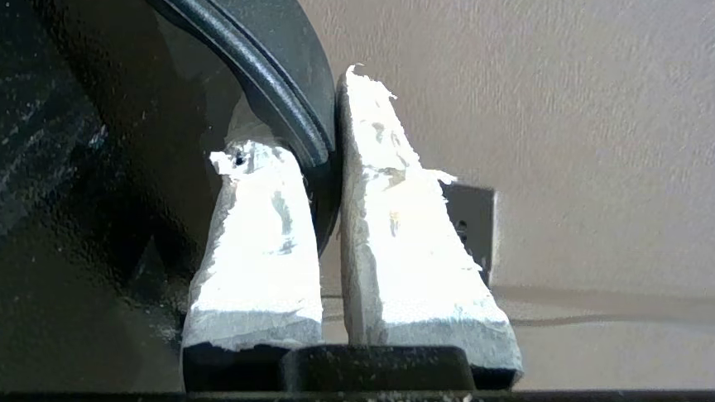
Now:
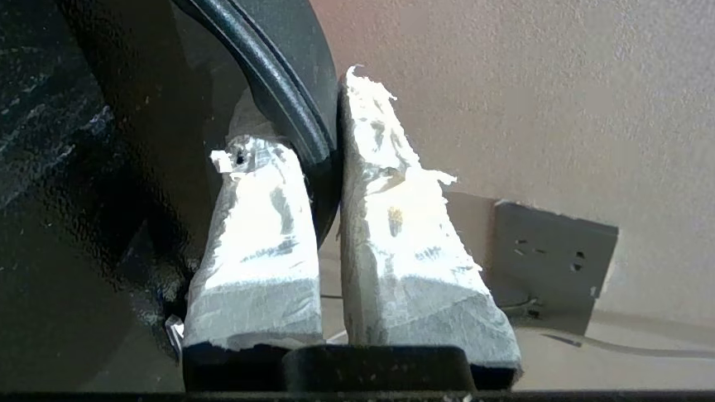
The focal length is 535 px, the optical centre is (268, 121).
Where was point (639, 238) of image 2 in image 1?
[515, 200]
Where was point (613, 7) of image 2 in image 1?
out of view
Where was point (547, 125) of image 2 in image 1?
[404, 84]
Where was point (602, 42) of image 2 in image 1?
out of view
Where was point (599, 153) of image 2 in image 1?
[458, 109]
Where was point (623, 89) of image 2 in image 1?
[465, 35]
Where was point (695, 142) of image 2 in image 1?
[544, 86]
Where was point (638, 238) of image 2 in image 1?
[514, 200]
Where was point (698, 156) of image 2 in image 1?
[550, 101]
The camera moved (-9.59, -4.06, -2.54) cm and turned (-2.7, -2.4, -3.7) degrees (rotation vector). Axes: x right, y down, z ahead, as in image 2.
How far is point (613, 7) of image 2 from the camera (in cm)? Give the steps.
In image 1: out of view, so can't triangulate
Estimated depth ~ 32.7 cm
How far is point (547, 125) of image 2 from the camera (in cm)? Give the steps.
In image 1: (404, 84)
Lens distortion: small
Without the rotation = (404, 84) rotated by (2.7, 2.4, 3.7) degrees = (432, 68)
Parallax in x = 432 - 547 = -115 px
Pixels from centre = 432 - 268 = 164 px
Depth = (focal length * move right - pixels from centre * move ahead) / parallax = (535 * (-9.59) - 164 * (-2.54)) / (-115) = (-5130.65 - (-416.56)) / (-115) = -4714.09 / (-115) = 41.0 cm
